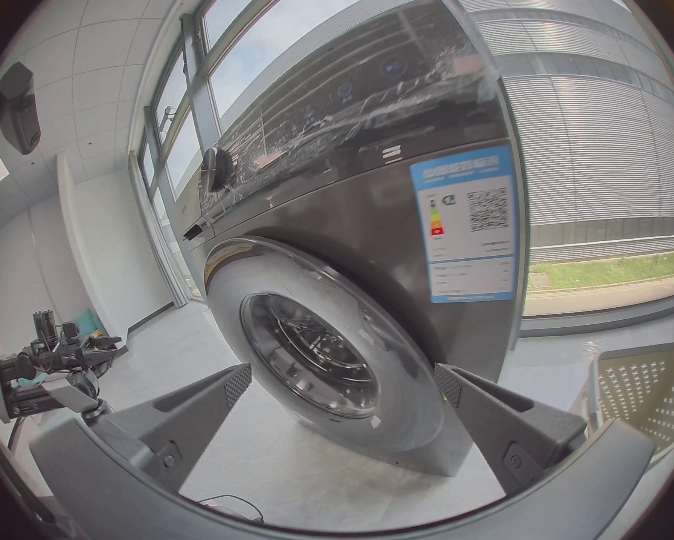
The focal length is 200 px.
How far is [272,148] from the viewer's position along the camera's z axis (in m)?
0.157

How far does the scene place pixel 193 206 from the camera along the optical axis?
29.1 centimetres

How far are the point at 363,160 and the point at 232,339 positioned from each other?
448 mm

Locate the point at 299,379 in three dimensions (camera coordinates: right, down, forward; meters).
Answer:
(-0.090, 0.266, 0.436)

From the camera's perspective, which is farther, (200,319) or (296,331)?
(200,319)

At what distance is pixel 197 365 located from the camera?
3.757 ft

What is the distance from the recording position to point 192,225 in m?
0.315

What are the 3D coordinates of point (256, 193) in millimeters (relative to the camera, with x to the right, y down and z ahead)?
(-87, -82, 195)

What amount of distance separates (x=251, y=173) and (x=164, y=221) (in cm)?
370.5

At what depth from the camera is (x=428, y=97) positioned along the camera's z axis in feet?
0.284

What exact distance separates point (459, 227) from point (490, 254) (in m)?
0.030

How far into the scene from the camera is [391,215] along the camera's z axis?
0.461ft

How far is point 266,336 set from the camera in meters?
0.414

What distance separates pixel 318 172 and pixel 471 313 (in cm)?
17.2

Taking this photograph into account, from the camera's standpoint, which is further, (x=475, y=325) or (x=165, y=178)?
(x=165, y=178)

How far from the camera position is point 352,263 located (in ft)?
0.588

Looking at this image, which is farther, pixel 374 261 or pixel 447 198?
pixel 374 261
